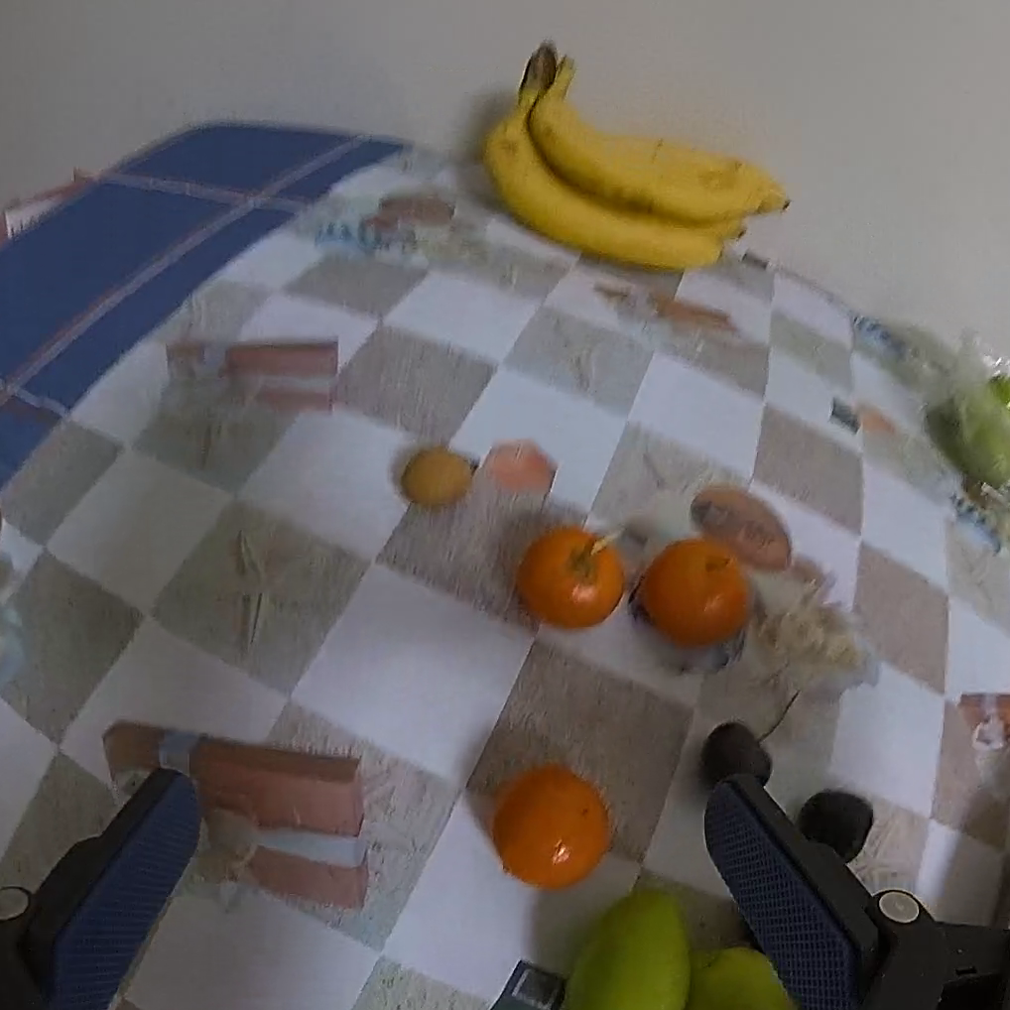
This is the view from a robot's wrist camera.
Which is further off, the orange at (549, 825) or the small tan round fruit at (439, 476)?
small tan round fruit
Tell me how wide the small tan round fruit at (439, 476) is. Give it in millimeters. Number only.
25
Estimate the distance between the camera and the green fruit at (632, 969). Give it in millimeters. Number only.
140
